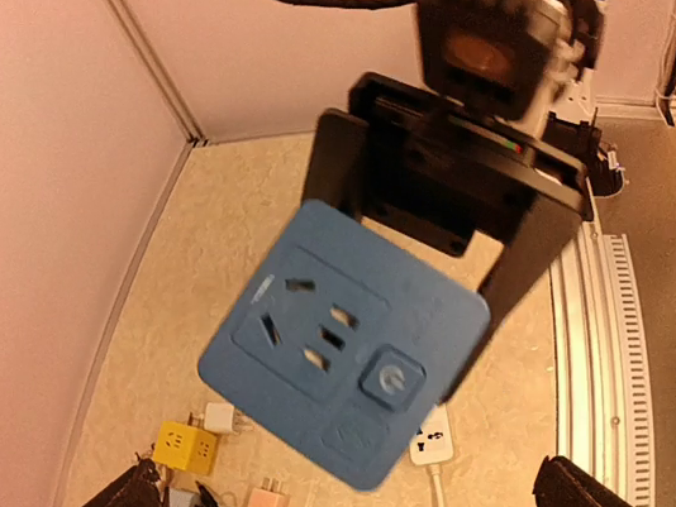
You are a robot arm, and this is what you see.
What's the as-the-crow-flies distance from the round button at 393,378 to the surface at 509,118 in inches? Number only.
Answer: 3.4
Is it more than 2.5 inches from the camera to the round button at 393,378? (Y/N)
Answer: Y.
Range to the surface at 303,449 in inches? Number only.
Answer: 4.1
Is the surface at 6,330 more distant from the camera than 47 inches? (Y/N)
Answer: N.
Give an estimate of the distance between the surface at 27,433 and the surface at 365,244. Measure in inches. Number only.
Answer: 28.1
Do you think the surface at 457,159 or the surface at 365,244 is closer to the camera?
Answer: surface at 365,244
At what distance from the camera does the surface at 27,433 appear in inches? Number only.
Answer: 21.4
Less than 2 inches from the camera: is that where the surface at 425,283 is? (Y/N)
Answer: N.
